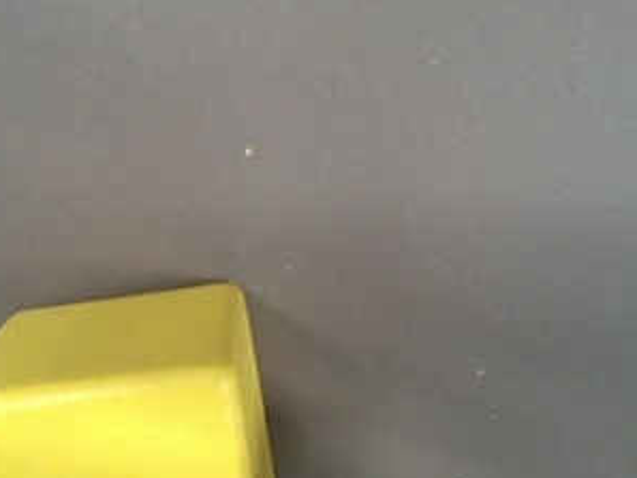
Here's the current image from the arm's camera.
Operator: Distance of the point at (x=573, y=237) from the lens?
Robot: 170 mm
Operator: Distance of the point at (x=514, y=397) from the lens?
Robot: 177 mm
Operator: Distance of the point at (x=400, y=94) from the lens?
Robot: 162 mm
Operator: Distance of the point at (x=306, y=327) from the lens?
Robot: 172 mm
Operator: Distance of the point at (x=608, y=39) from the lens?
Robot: 162 mm
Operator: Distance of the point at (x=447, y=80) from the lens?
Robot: 162 mm
